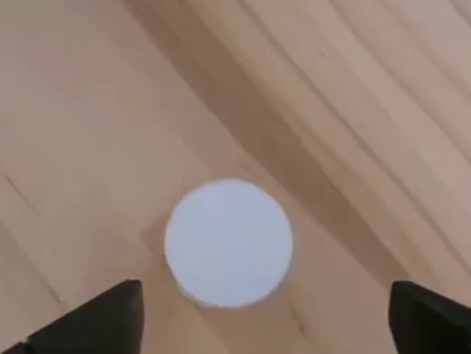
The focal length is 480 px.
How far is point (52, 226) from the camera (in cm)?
22.9
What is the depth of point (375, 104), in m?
0.253
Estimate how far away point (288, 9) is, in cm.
25.4
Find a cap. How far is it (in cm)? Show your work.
Position in the image: (229, 243)
Endpoints: (165, 243), (293, 243)
Size in pixels = 293 - 165 = 128 px
Real size ≈ 4.5 cm
Depth = focal length · real size / size in pixels = 480 · 4.5 / 128 = 16.9 cm
